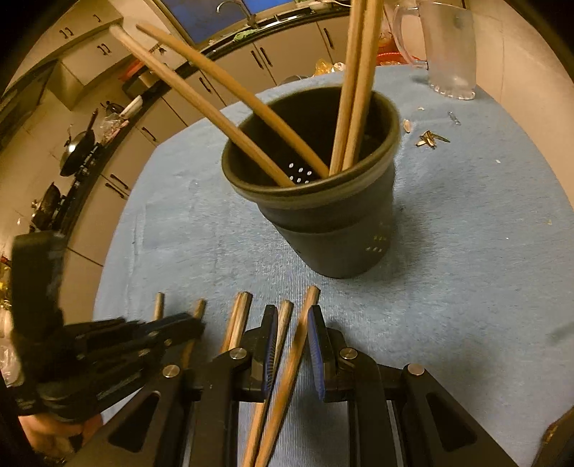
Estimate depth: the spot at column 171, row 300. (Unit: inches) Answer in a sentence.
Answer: From the viewpoint of this photo, the spot at column 171, row 300 is 7.9 inches away.
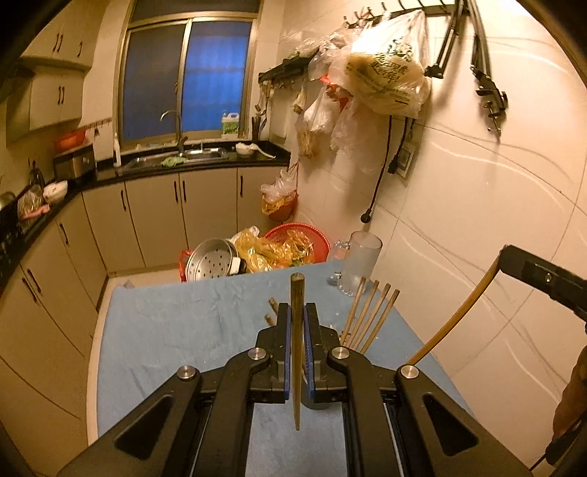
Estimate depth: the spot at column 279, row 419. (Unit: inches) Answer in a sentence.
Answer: From the viewpoint of this photo, the spot at column 279, row 419 is 11.5 inches away.
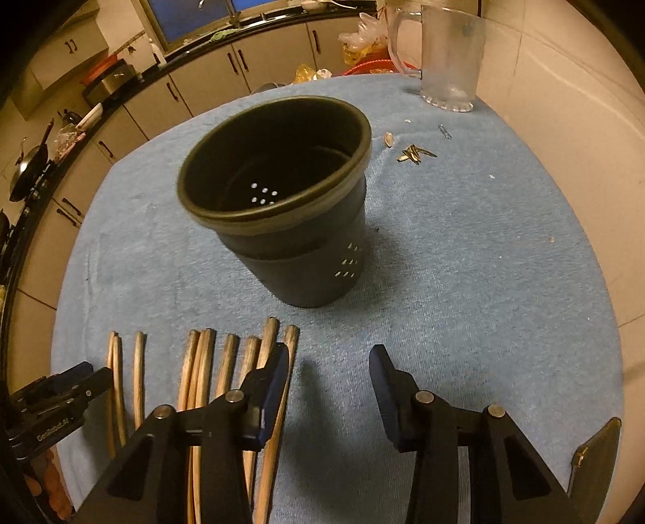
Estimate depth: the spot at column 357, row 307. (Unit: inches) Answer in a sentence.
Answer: From the viewpoint of this photo, the spot at column 357, row 307 is 6.0 inches away.
